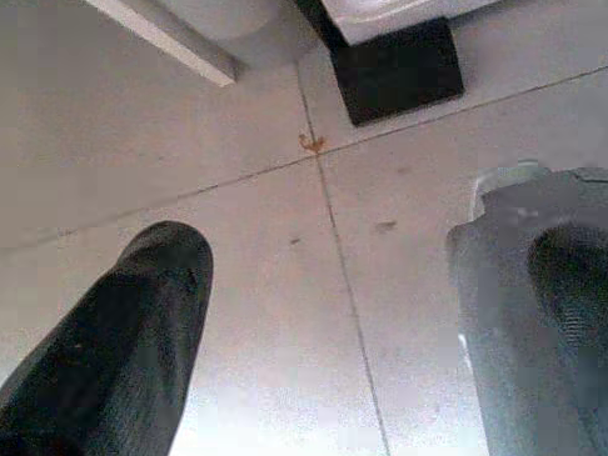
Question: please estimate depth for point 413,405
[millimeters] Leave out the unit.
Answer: 458

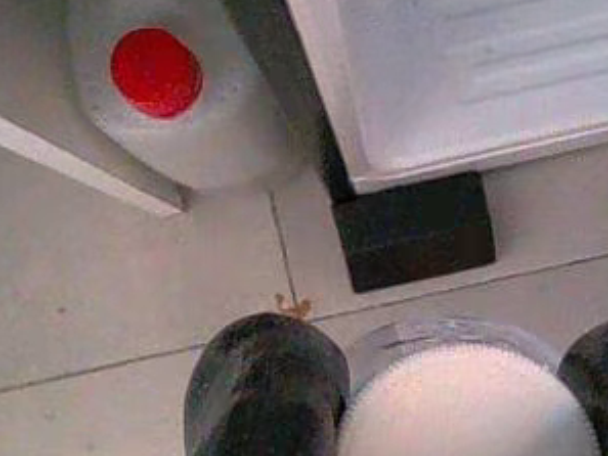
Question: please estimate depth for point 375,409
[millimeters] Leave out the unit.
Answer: 82

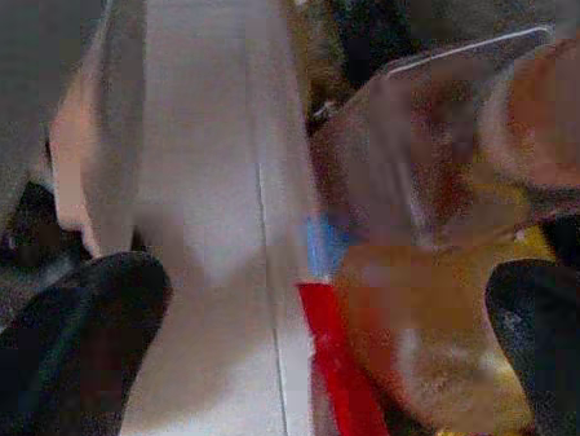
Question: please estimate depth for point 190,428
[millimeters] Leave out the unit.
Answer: 434

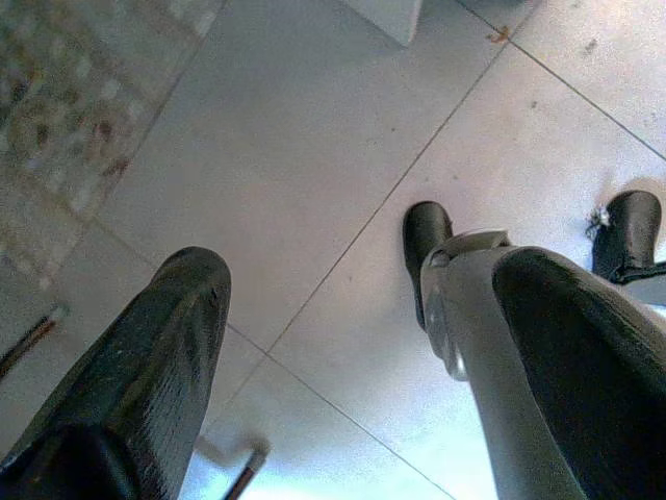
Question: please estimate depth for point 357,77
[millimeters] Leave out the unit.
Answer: 583

